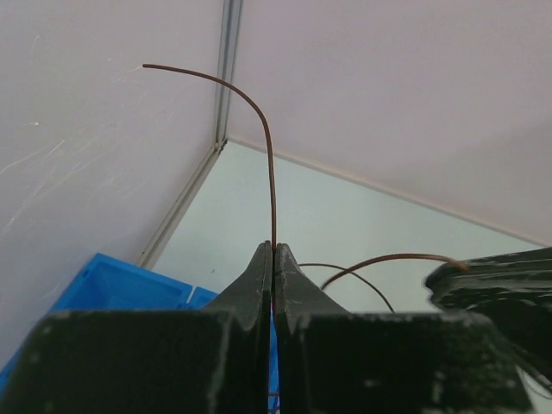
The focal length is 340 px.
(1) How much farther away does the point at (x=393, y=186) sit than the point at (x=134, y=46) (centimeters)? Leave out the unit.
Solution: 48.4
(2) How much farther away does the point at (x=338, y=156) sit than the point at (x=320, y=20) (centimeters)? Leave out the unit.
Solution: 20.9
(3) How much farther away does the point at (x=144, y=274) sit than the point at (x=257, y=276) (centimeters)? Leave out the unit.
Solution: 38.5
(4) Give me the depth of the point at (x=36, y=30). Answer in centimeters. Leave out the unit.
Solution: 27.4
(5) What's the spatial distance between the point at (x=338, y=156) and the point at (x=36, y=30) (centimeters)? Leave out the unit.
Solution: 69.4
